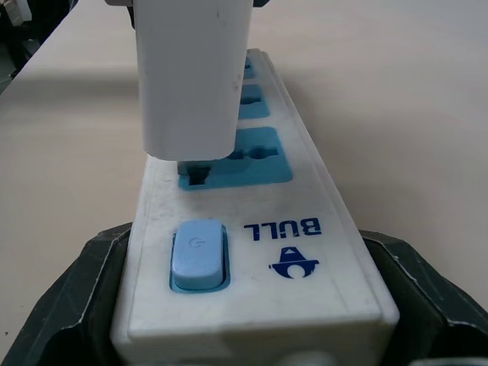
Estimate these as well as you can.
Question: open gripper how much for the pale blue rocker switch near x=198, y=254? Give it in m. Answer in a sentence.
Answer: From the image, the width of the pale blue rocker switch near x=198, y=254 is estimated at 0.011 m.

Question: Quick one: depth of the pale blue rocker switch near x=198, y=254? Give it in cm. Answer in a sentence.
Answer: The pale blue rocker switch near x=198, y=254 sits 7.0 cm from the camera.

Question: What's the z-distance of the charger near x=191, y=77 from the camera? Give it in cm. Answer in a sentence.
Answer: The charger near x=191, y=77 is at a depth of 7.0 cm.

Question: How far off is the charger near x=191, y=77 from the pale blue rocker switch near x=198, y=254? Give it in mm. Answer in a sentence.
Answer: The straight-line distance between the pale blue rocker switch near x=198, y=254 and the charger near x=191, y=77 is 37 mm.

